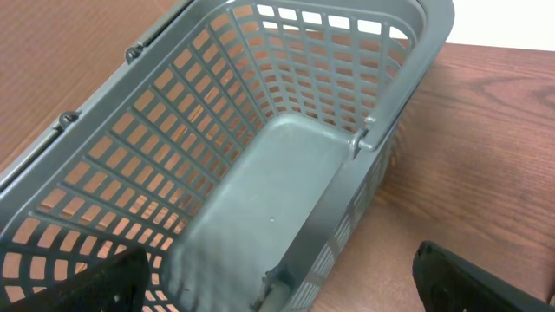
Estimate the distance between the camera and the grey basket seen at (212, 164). about 47.1 centimeters
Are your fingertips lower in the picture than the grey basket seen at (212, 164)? yes
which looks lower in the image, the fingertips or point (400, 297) point (400, 297)
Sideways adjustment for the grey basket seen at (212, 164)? 11.2 centimeters left
